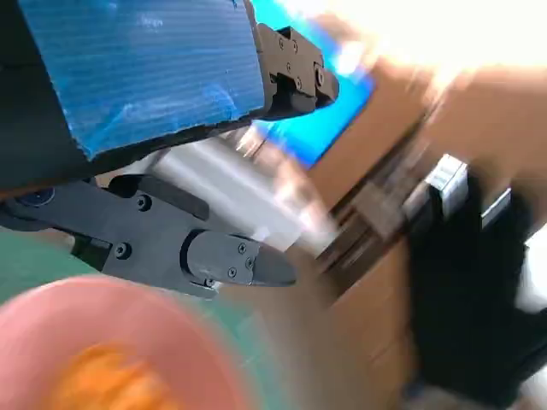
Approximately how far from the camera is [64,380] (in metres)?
0.221

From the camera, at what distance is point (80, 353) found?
242mm

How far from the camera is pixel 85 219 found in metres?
0.075

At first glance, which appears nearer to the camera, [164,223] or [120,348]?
[164,223]

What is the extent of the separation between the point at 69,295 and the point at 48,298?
16 mm

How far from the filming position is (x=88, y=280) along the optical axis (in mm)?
245

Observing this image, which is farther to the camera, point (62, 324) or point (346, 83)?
point (346, 83)

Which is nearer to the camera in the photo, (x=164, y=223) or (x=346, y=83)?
(x=164, y=223)

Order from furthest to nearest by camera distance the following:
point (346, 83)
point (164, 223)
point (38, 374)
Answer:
point (346, 83) > point (38, 374) > point (164, 223)

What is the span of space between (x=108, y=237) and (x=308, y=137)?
4.124ft

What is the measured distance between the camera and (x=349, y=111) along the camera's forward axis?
1295 mm

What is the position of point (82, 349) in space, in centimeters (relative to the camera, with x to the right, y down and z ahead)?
(-14.1, 10.6, 24.6)

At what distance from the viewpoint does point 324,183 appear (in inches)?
137.04

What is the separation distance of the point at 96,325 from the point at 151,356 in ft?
0.183

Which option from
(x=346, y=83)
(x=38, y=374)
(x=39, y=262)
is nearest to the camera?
(x=38, y=374)

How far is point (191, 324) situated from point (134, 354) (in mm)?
50

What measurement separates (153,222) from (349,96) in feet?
4.247

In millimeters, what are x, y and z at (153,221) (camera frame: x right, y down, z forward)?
(-32, 4, 89)

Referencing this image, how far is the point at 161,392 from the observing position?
0.844ft

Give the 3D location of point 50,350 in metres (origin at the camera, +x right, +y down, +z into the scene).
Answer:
(-0.149, 0.097, 0.224)

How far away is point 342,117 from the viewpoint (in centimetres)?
129.7

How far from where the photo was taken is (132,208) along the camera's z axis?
84 millimetres

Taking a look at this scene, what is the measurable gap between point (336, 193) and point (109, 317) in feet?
10.881
